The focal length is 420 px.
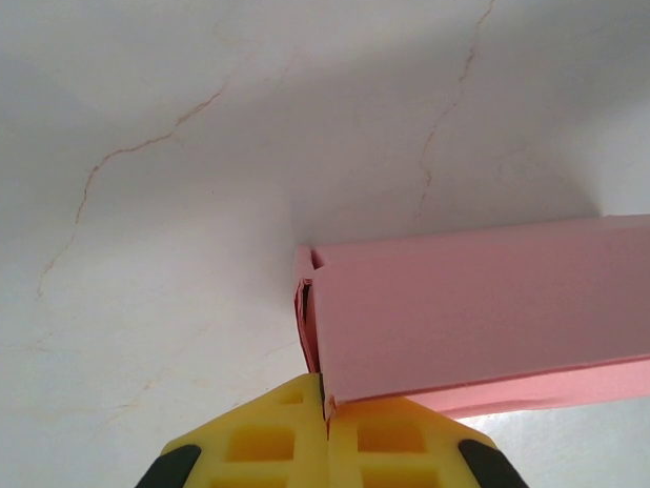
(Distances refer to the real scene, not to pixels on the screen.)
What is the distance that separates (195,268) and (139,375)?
0.057 metres

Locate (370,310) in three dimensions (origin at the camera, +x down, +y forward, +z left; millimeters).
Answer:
(14, 86, -9)

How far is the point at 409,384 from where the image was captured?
6.9 cm

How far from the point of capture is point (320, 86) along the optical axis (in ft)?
0.648

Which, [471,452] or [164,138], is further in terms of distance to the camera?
[164,138]

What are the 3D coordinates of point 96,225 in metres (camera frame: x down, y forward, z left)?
(-0.009, 0.190, 0.106)

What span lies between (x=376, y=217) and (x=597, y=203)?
11.6 cm

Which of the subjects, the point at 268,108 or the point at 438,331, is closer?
the point at 438,331

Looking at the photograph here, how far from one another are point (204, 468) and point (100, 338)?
0.160 metres

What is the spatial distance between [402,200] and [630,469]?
18.5 cm

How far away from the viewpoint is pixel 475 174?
205mm

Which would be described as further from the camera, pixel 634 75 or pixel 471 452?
pixel 634 75

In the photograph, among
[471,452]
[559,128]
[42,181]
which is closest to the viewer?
[471,452]

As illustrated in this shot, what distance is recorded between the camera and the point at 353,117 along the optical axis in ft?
0.653

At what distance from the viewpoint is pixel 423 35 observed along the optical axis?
7.92 inches

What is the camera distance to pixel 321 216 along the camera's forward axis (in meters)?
0.199

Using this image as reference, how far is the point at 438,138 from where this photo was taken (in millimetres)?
203

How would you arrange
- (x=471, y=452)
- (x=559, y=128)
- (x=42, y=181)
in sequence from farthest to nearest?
1. (x=559, y=128)
2. (x=42, y=181)
3. (x=471, y=452)

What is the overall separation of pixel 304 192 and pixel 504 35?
127 millimetres

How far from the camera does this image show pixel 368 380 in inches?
2.77

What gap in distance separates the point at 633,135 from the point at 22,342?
316 mm

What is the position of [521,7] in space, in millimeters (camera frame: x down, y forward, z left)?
(-118, 205, -98)

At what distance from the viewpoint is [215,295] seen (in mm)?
195
